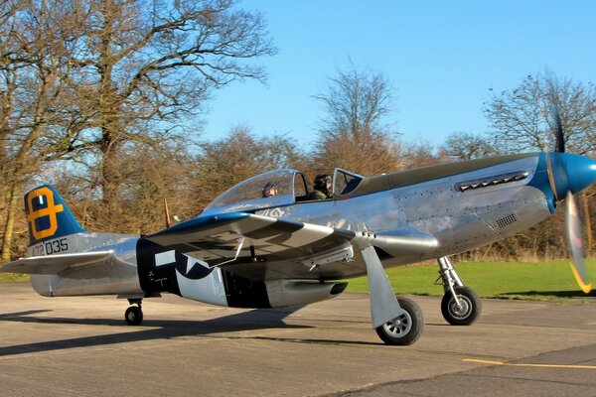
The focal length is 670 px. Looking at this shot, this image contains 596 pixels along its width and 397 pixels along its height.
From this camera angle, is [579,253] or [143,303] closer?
[579,253]

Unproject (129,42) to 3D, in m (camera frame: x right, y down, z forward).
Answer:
(-6.87, -6.38, 27.48)

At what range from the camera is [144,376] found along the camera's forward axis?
6.74m

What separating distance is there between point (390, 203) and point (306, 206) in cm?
115

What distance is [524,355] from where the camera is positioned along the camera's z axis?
7.28m

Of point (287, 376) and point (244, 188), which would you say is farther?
point (244, 188)

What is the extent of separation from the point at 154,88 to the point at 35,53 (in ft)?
20.8

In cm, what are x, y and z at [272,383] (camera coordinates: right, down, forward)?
(-23, 172, 624)

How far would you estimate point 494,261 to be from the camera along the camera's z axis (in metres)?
25.6

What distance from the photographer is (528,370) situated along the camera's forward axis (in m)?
6.37

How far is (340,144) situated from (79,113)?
1117 centimetres

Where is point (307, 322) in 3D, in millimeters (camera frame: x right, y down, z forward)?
(158, 2069, 11273)

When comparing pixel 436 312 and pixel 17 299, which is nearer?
pixel 436 312

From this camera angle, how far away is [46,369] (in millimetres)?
7199

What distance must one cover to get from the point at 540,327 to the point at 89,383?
642cm

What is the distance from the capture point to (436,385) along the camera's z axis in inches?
230

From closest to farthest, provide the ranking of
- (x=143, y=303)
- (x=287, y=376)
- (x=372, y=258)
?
(x=287, y=376) < (x=372, y=258) < (x=143, y=303)

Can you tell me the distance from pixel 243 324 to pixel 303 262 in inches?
108

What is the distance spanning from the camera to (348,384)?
238 inches

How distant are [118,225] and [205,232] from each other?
19.6m

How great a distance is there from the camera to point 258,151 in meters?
31.1

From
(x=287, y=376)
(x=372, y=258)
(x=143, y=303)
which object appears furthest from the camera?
(x=143, y=303)

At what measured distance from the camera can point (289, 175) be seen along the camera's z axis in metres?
9.29
